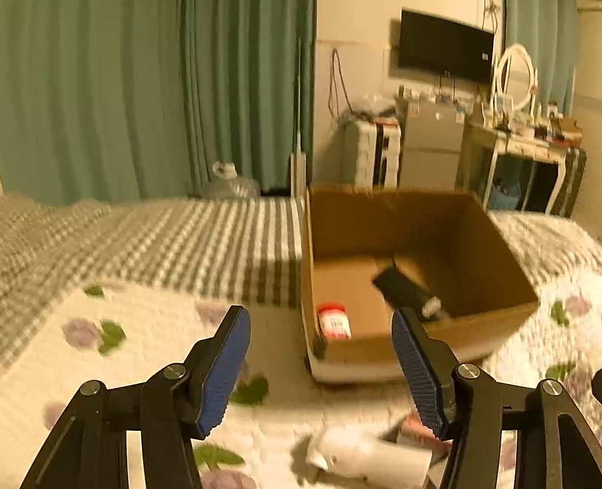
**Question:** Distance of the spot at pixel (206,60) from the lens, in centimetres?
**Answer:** Seen from the camera, the spot at pixel (206,60) lies at a depth of 175.6cm.

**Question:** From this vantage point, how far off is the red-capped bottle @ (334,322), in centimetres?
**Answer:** The red-capped bottle @ (334,322) sits 29.1cm from the camera.

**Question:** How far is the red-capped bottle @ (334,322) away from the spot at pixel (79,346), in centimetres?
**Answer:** Between the red-capped bottle @ (334,322) and the spot at pixel (79,346), the distance is 27.0cm.

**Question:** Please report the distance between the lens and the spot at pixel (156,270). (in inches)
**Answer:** The distance between the lens and the spot at pixel (156,270) is 14.3in.

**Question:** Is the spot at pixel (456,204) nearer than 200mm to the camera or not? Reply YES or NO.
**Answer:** NO.

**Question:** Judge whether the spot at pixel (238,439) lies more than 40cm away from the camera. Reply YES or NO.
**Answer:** NO.

